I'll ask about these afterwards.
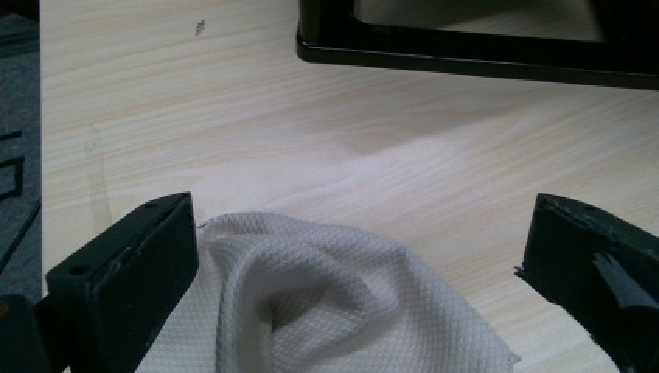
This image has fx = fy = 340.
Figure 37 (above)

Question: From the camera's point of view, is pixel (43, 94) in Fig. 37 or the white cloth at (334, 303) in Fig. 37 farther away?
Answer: Pixel (43, 94) in Fig. 37

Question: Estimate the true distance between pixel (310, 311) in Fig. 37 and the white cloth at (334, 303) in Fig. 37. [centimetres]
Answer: Approx. 1.4 centimeters

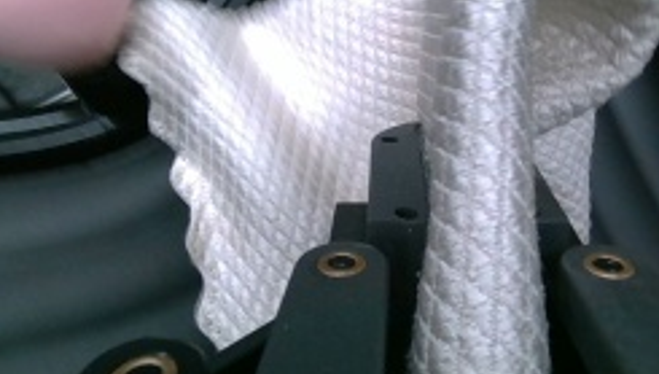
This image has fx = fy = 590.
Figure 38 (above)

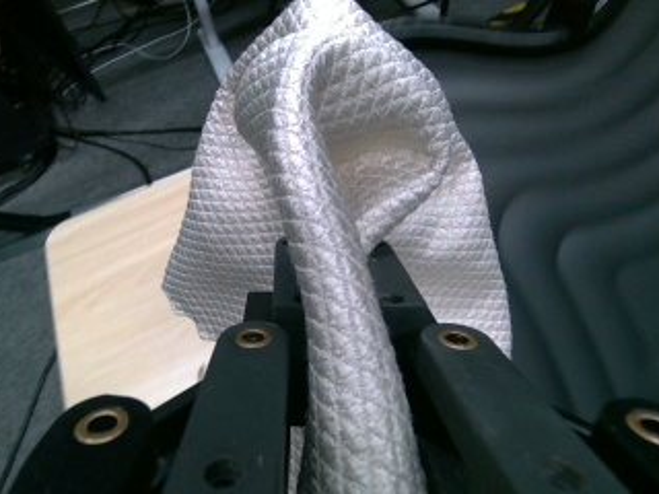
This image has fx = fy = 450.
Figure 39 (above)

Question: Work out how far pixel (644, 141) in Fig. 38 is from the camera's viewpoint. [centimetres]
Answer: Approx. 33.7 centimeters

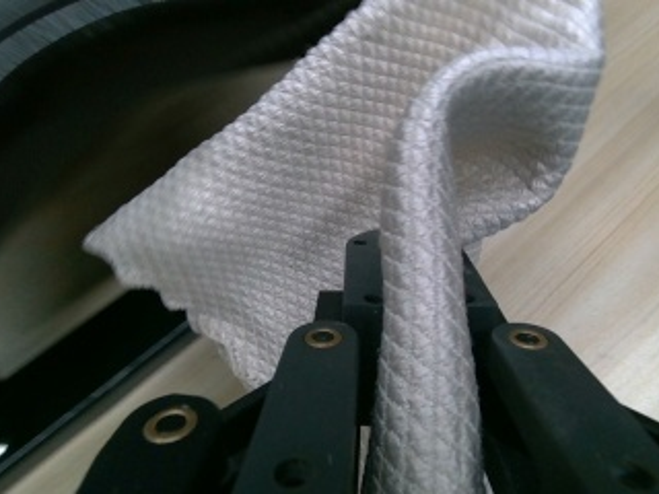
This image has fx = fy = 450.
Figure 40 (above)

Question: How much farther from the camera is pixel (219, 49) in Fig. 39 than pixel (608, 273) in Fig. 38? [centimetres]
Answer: 148.4 centimeters

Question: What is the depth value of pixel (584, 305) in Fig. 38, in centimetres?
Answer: Approx. 6.6 centimeters

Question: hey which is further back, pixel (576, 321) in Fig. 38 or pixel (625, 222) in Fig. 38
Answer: Pixel (625, 222) in Fig. 38

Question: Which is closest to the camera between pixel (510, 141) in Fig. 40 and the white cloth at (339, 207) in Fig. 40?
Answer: Pixel (510, 141) in Fig. 40

